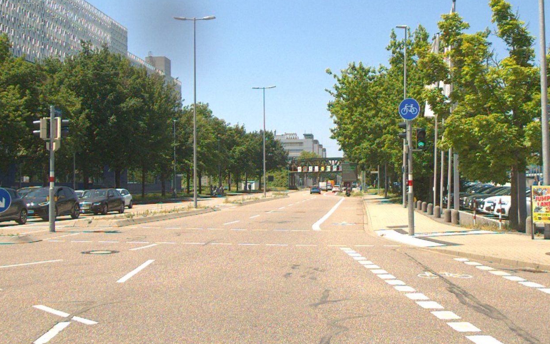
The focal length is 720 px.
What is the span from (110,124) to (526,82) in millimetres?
57035

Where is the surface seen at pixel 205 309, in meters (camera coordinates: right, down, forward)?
(-0.83, 1.56, 8.55)

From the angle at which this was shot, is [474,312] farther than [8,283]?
No

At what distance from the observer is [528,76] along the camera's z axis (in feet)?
63.9

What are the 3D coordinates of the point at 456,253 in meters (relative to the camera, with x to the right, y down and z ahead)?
(3.90, 1.67, 15.26)

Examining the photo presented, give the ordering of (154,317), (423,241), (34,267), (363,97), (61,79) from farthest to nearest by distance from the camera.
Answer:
(61,79), (363,97), (423,241), (34,267), (154,317)

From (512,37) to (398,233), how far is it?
6602mm

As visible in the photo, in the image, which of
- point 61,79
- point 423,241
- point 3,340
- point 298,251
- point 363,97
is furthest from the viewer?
point 61,79

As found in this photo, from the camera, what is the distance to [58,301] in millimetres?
9286

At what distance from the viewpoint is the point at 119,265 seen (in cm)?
1318

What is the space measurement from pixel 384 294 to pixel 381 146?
40.5 m

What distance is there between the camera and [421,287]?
33.1 feet

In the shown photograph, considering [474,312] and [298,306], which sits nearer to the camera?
[474,312]

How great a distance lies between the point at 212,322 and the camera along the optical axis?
769 cm

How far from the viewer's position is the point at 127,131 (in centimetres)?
7529

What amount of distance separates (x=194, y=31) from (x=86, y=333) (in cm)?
3394

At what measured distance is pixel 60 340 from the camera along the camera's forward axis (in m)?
6.83

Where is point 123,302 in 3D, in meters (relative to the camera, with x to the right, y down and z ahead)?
(-1.89, 1.55, 9.01)

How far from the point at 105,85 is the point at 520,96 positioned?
6438 cm

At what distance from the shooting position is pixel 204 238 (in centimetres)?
1935

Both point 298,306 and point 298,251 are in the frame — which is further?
point 298,251

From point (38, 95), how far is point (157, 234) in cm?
4057

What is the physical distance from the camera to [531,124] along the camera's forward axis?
19069 mm
